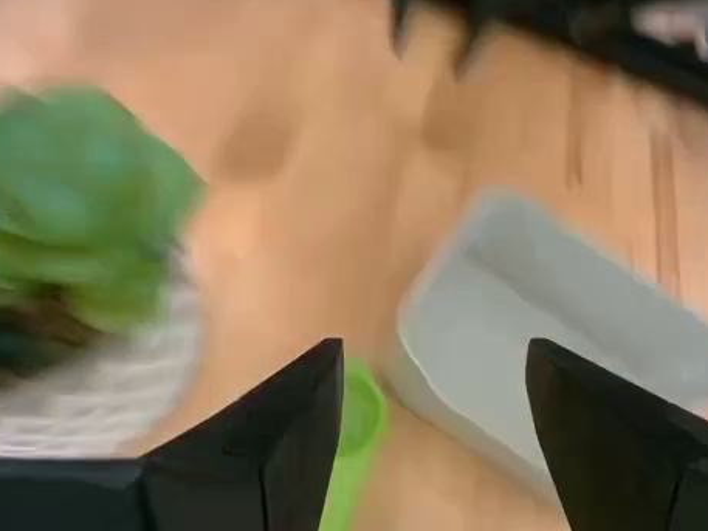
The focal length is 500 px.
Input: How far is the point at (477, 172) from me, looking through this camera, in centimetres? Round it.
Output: 43 centimetres.
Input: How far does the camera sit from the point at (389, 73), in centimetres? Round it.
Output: I'd estimate 46 centimetres.
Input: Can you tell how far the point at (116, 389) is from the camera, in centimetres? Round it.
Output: I'd say 21 centimetres.
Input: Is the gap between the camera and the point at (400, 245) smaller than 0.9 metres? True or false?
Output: True.
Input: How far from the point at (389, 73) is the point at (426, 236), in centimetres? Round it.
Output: Somewhere around 17 centimetres.
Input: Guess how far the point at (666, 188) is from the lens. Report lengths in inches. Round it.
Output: About 19 inches.
